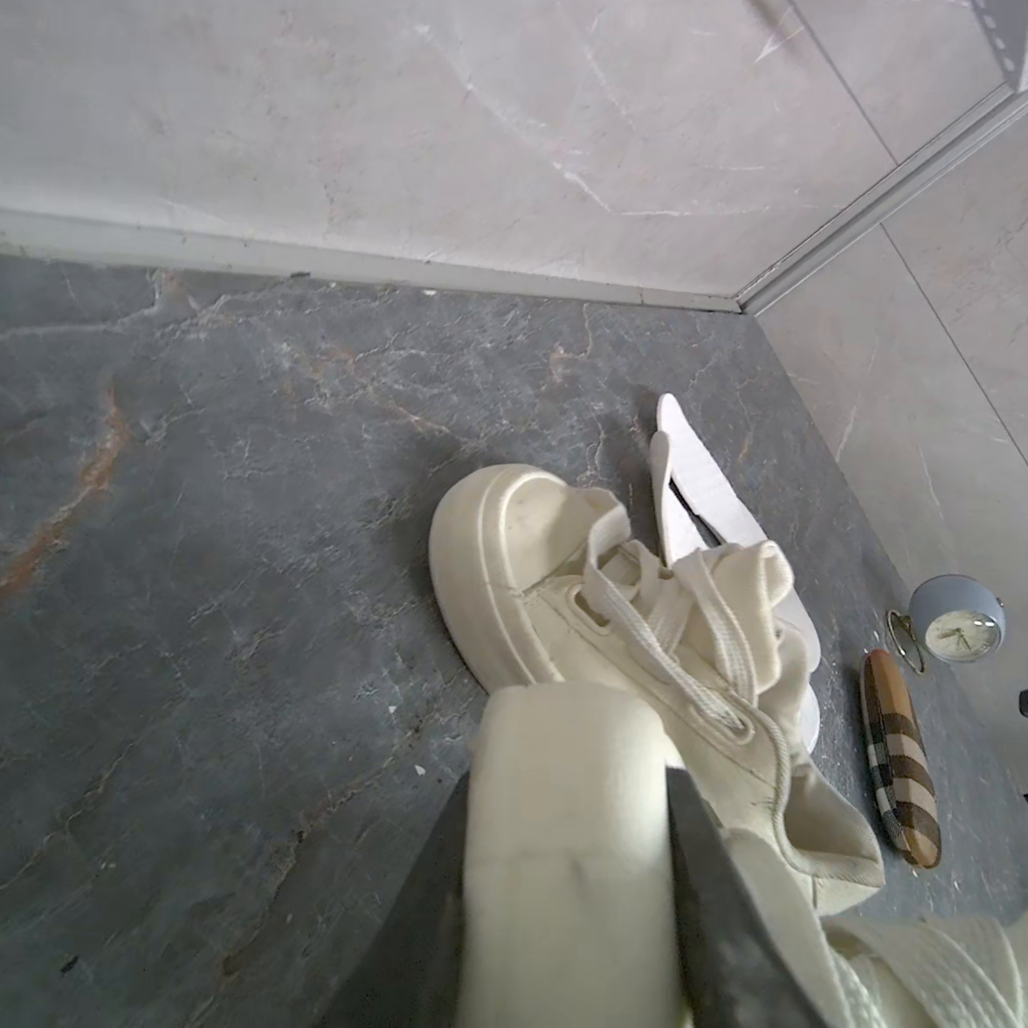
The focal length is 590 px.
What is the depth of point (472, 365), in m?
0.353
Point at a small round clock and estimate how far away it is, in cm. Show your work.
Pixel: (953, 625)
Opposite edges: (935, 576), (957, 663)
Span in the image = √((957 - 935)² + (663 - 576)²) = 90 px
Real span ≈ 9.2 cm
Distance = focal length × real span / span in the image = 590 × 9.2 / 90 = 60.3 cm
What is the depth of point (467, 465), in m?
0.315
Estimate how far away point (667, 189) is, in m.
0.473
